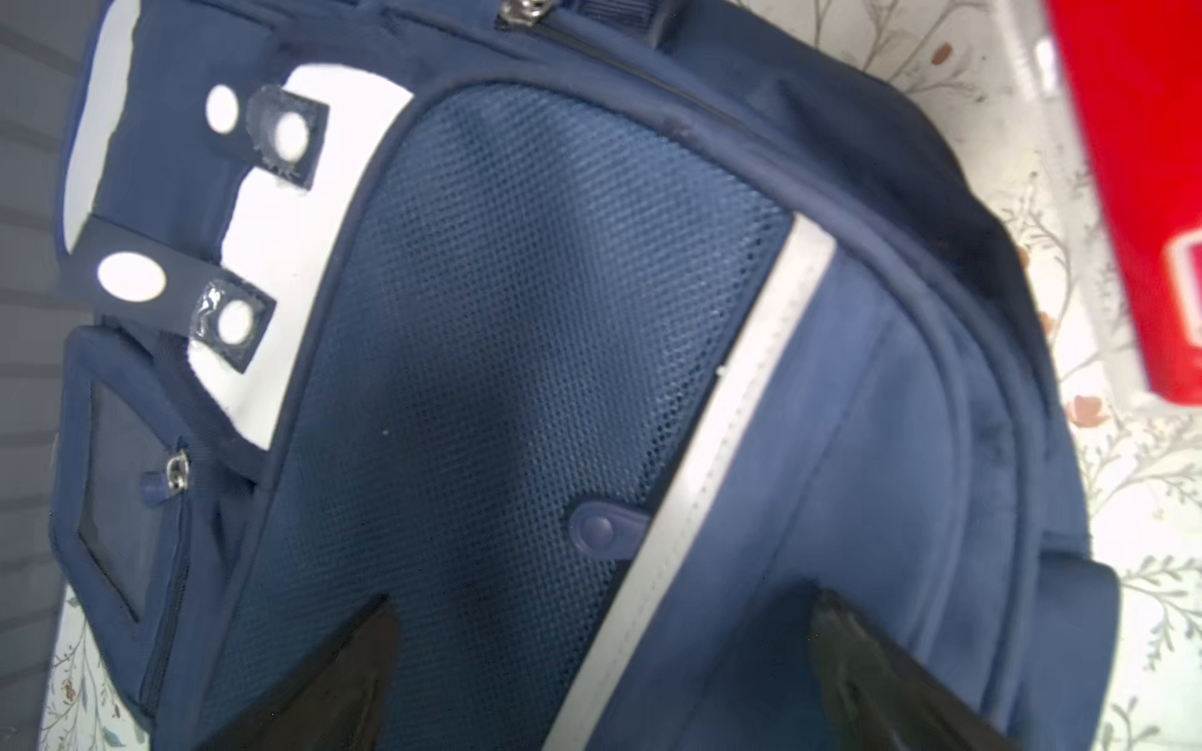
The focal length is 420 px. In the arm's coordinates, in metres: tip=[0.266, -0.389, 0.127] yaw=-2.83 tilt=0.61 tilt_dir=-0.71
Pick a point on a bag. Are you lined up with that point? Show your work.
Bag: pixel (565, 350)
Spot straight below the gripper: (597, 617)
Offset right in the picture ≈ -0.006 m
Offset up in the picture ≈ 0.056 m
Picture right, in the arm's axes = (cos(yaw), sin(yaw)) = (cos(-2.83), sin(-2.83)) = (-0.952, -0.307)
Picture up, in the arm's axes = (-sin(yaw), cos(yaw)) = (0.307, -0.952)
Move = offset right * picture right + offset up * picture up = -0.006 * (-0.952, -0.307) + 0.056 * (0.307, -0.952) = (0.023, -0.051) m
Goal = tip + move = (0.266, -0.389) + (0.023, -0.051) = (0.289, -0.440) m
Distance to move = sqrt(0.023^2 + (-0.051)^2) = 0.056 m
Lined up (within 0.02 m)? 0.056 >= 0.02, so no
